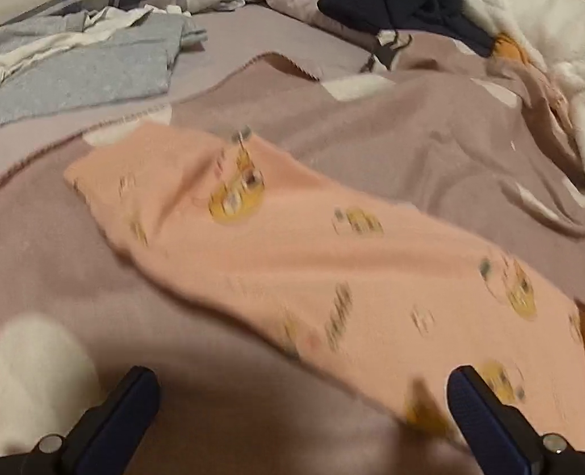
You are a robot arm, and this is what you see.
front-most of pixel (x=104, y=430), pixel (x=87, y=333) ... pixel (x=104, y=430)
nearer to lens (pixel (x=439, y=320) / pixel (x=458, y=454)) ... pixel (x=458, y=454)
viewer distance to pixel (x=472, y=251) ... 17.8 cm
